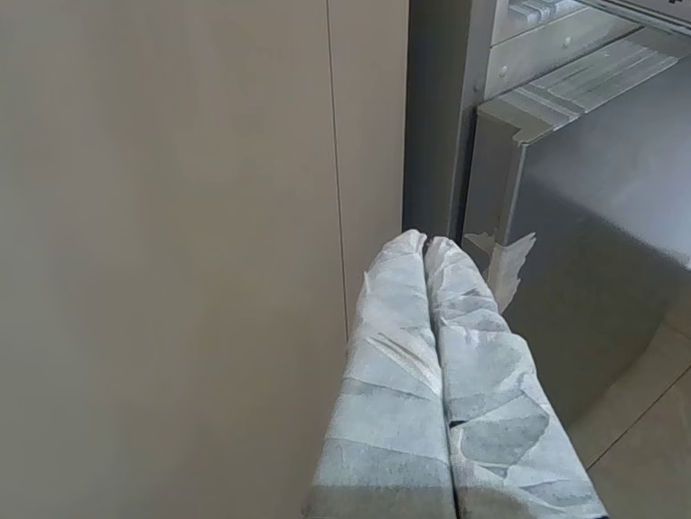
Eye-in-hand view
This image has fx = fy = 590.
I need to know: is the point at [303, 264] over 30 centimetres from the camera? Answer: yes
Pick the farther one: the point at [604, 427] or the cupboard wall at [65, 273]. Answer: the point at [604, 427]
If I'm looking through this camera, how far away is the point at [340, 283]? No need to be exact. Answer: ~50 centimetres
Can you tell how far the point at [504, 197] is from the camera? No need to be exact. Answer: ~45 centimetres
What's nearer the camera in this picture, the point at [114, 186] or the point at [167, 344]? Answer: the point at [114, 186]
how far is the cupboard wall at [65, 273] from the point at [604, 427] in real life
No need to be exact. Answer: ~102 centimetres
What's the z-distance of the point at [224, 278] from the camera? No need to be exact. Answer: ~41 centimetres
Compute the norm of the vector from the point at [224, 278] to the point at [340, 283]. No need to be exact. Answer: ~12 centimetres
